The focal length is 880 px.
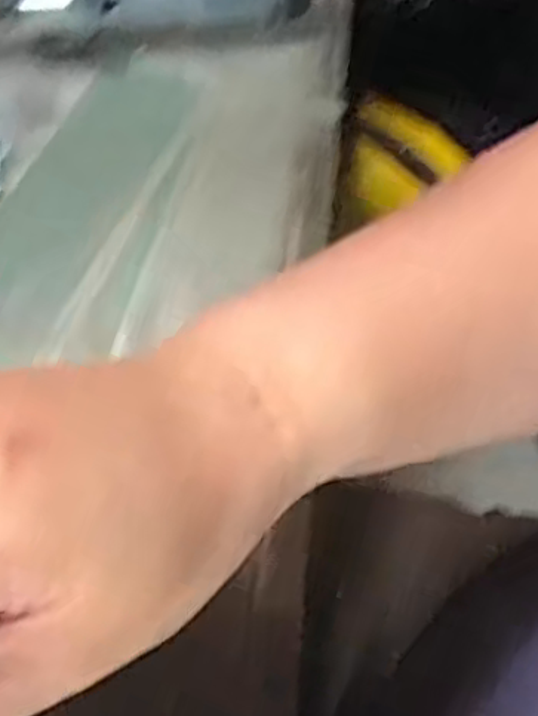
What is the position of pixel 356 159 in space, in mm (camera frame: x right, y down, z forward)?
(85, -195, 872)

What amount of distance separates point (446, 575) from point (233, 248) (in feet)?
0.715

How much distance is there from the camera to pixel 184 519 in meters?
0.178

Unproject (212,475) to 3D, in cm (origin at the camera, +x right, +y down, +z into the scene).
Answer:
(-1.2, 2.5, 18.4)

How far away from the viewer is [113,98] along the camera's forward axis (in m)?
0.410

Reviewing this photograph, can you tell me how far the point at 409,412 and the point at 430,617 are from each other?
0.902ft

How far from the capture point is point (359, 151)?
0.873 metres

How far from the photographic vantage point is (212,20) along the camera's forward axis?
425 mm

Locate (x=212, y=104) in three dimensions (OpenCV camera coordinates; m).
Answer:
(-0.027, -0.121, 0.418)

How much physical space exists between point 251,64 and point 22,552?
1.092ft

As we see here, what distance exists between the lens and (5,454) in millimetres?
150

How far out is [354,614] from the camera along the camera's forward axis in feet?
1.662

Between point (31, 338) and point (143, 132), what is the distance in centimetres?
11.9

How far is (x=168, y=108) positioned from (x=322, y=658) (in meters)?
0.313

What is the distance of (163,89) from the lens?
41.5 cm

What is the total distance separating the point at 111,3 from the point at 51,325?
17.1cm

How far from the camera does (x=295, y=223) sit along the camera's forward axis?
37.8 centimetres

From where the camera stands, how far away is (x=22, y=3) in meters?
0.404
